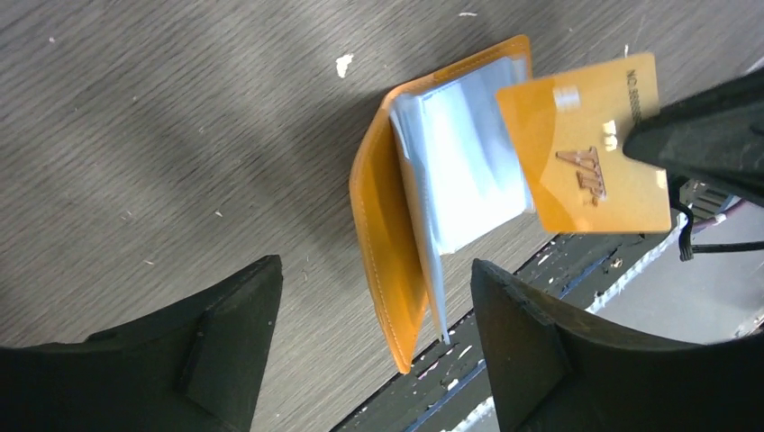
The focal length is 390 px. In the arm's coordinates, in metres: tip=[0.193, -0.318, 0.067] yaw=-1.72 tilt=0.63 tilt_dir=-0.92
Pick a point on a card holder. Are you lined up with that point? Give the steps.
Card holder: pixel (394, 267)
Spot straight below the gripper: (373, 264)
Gap right in the picture ≈ 0.008 m
Gap up in the picture ≈ -0.002 m
Picture right, in the arm's axes = (cos(yaw), sin(yaw)) = (cos(-1.72), sin(-1.72)) = (-0.149, -0.989)
Picture up, in the arm's axes = (-sin(yaw), cos(yaw)) = (0.989, -0.149)
Move = gap right × picture right + gap up × picture up = 0.008 × (-0.149, -0.989) + (-0.002) × (0.989, -0.149) = (-0.003, -0.008) m
Target = tip + move = (0.193, -0.318) + (-0.003, -0.008) = (0.190, -0.326) m
Distance to move = √((-0.003)² + (-0.008)²) = 0.009 m
Lined up (within 0.02 m)? 0.009 < 0.02, so yes
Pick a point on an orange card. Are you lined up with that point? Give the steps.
Orange card: pixel (571, 112)
Spot straight below the gripper: (373, 264)
Gap right in the picture ≈ 0.076 m
Gap up in the picture ≈ 0.054 m
Picture right, in the arm's axes = (cos(yaw), sin(yaw)) = (cos(-1.72), sin(-1.72)) = (-0.149, -0.989)
Picture up, in the arm's axes = (-sin(yaw), cos(yaw)) = (0.989, -0.149)
Move = gap right × picture right + gap up × picture up = 0.076 × (-0.149, -0.989) + 0.054 × (0.989, -0.149) = (0.042, -0.083) m
Target = tip + move = (0.193, -0.318) + (0.042, -0.083) = (0.235, -0.401) m
Distance to move = √(0.042² + (-0.083)²) = 0.093 m
Lined up (within 0.02 m)? 0.093 ≥ 0.02, so no
